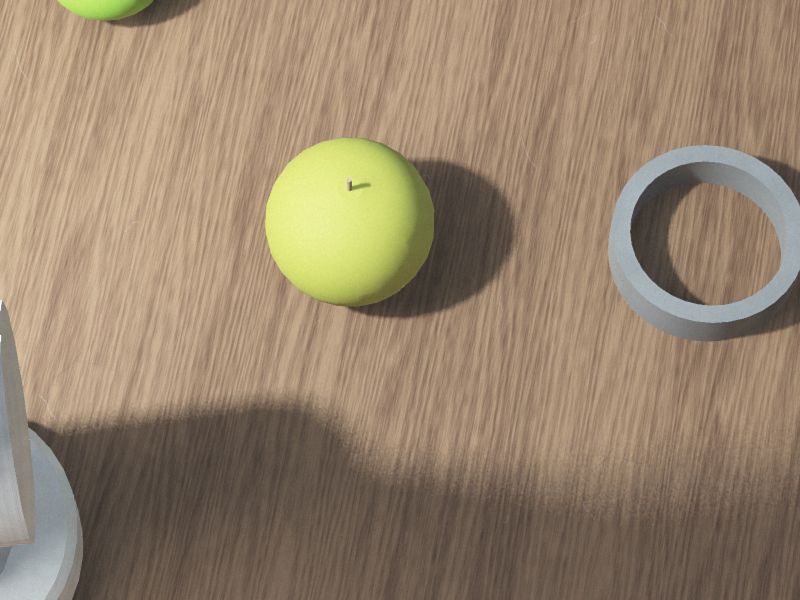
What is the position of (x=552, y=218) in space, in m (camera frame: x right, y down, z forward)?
(0.075, -0.040, 1.350)

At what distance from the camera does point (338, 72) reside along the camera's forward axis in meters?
1.38

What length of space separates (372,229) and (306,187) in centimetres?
3.7

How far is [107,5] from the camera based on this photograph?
1.35 meters

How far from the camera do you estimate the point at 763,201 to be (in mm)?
1346

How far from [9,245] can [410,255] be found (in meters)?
0.20

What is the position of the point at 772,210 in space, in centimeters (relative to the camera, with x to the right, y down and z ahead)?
(18.2, -4.4, 134.1)

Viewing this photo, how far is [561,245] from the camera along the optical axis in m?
1.34

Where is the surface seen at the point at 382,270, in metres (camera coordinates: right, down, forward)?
(-0.008, -0.014, 1.279)

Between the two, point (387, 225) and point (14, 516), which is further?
point (387, 225)

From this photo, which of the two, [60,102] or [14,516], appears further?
[60,102]

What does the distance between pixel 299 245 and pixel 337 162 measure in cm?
4.3

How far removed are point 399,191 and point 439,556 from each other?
0.17m

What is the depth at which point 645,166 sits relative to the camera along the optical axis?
52.56 inches

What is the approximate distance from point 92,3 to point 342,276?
0.649 ft

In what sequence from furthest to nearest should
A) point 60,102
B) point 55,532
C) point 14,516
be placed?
point 60,102 > point 55,532 > point 14,516

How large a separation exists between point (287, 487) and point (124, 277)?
0.13m

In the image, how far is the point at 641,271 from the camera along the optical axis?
4.310ft

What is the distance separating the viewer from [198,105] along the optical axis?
54.03 inches

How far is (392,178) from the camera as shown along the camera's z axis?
1.28m

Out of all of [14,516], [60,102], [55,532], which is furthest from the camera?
[60,102]

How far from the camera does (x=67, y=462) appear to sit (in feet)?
4.26
